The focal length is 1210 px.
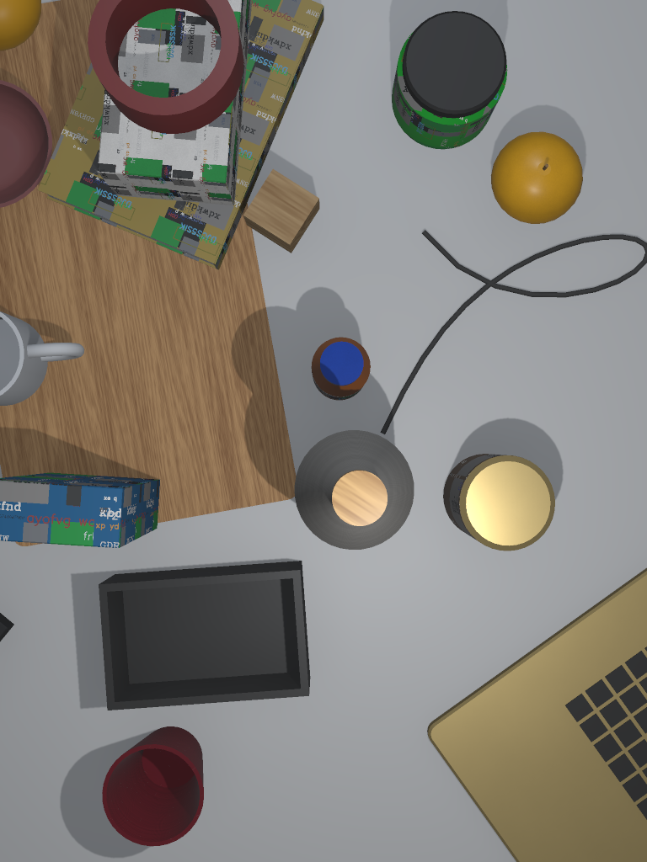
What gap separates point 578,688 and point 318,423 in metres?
0.288

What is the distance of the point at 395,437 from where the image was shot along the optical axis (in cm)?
95.3

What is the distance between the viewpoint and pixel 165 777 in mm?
947

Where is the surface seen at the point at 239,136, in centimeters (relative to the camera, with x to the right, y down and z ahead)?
(-6.3, -22.3, 91.6)

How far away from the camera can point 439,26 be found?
85.7 cm

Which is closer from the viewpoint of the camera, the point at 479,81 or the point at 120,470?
the point at 479,81

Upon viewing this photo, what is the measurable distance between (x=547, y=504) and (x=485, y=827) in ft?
0.946

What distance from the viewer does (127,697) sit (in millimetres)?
896

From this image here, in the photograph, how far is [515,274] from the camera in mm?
954

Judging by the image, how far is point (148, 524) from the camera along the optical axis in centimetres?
90.2

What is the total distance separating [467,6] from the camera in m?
0.956

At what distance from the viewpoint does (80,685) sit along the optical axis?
3.121 feet

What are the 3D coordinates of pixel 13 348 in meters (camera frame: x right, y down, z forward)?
(-0.243, -0.065, 0.949)

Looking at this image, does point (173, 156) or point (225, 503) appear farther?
point (225, 503)

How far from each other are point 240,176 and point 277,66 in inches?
3.47

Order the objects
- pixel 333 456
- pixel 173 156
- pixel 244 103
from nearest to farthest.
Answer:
pixel 333 456, pixel 173 156, pixel 244 103

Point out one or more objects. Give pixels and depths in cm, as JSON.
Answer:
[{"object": "cube", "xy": [281, 210], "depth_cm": 91.2}]
